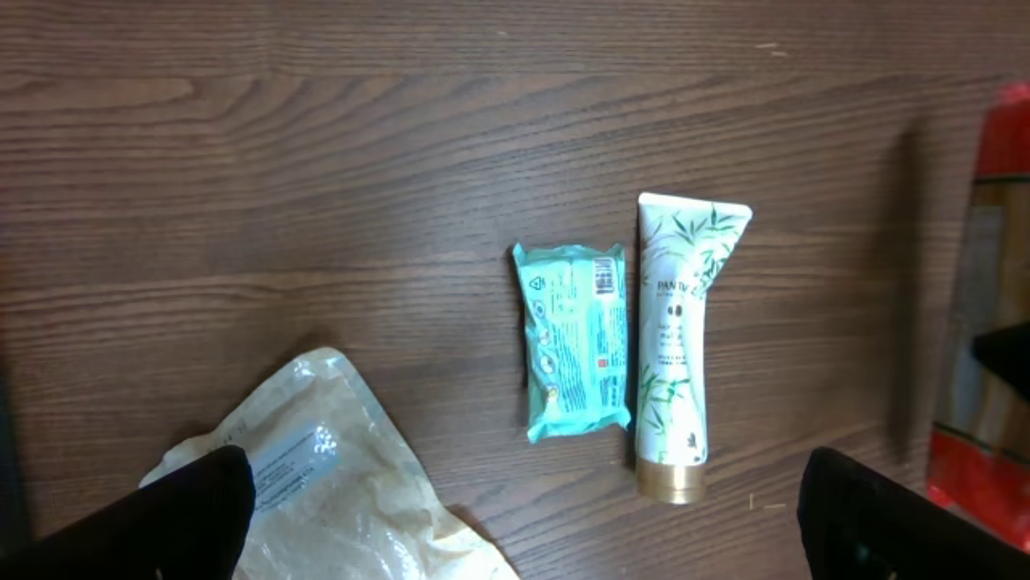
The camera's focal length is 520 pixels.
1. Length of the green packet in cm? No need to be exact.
Approx. 12 centimeters.
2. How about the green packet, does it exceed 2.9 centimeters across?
Yes.
